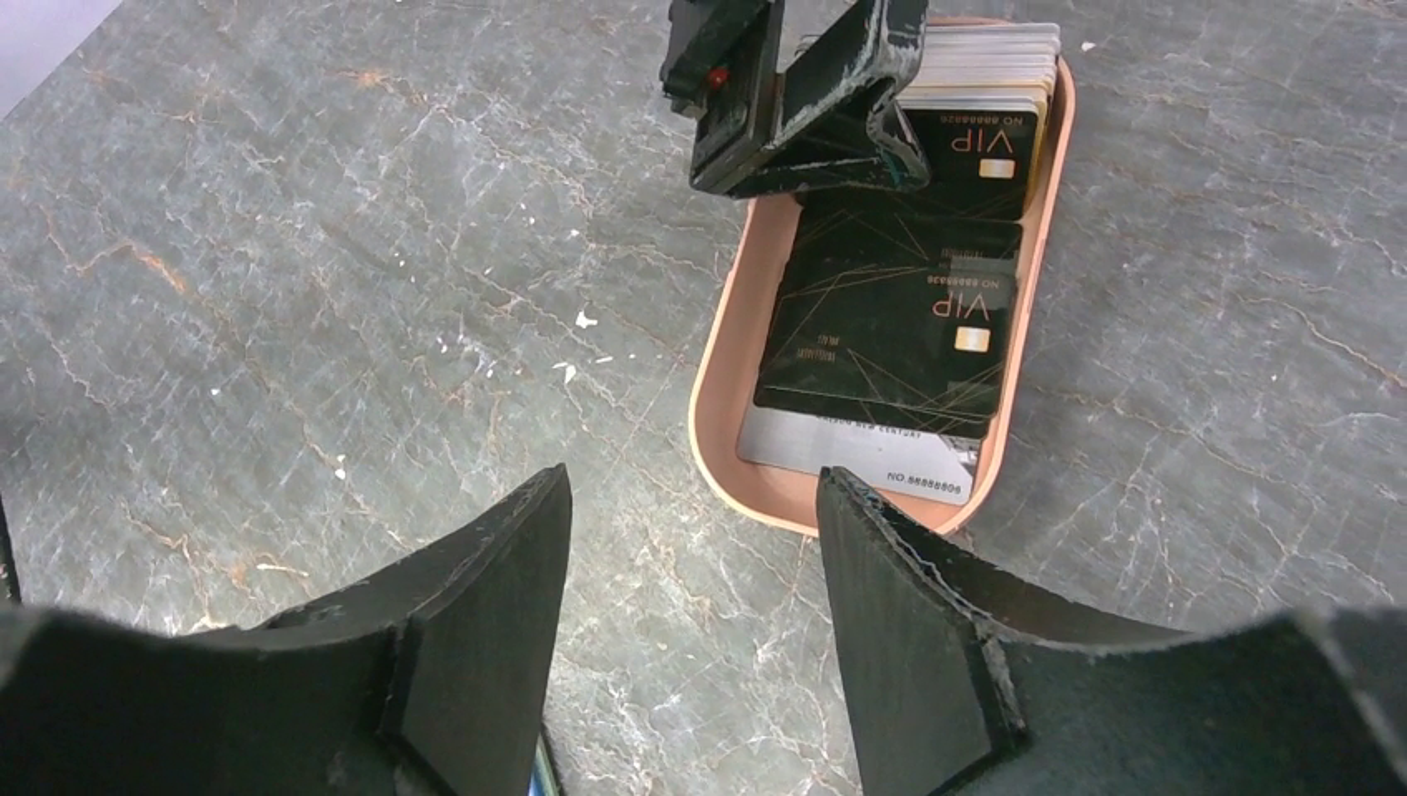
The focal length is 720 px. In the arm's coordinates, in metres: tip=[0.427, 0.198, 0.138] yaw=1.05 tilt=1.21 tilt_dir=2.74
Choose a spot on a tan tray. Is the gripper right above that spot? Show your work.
Tan tray: at (769, 493)
Where the gripper would land: (784, 536)
Offset right in the picture ≈ -0.008 m
Offset up in the picture ≈ 0.018 m
Picture right, in the arm's axes = (cos(yaw), sin(yaw)) = (cos(1.05), sin(1.05)) = (0.498, 0.867)
Picture up, in the arm's axes = (-sin(yaw), cos(yaw)) = (-0.867, 0.498)
Move = offset right × picture right + offset up × picture up = -0.008 × (0.498, 0.867) + 0.018 × (-0.867, 0.498) = (-0.020, 0.002) m
New position = tip + move = (0.427, 0.198) + (-0.020, 0.002) = (0.407, 0.200) m
Length of the move = √((-0.020)² + 0.002²) = 0.02010 m
Lined up (within 0.02 m)? 0.02010 ≥ 0.02, so no
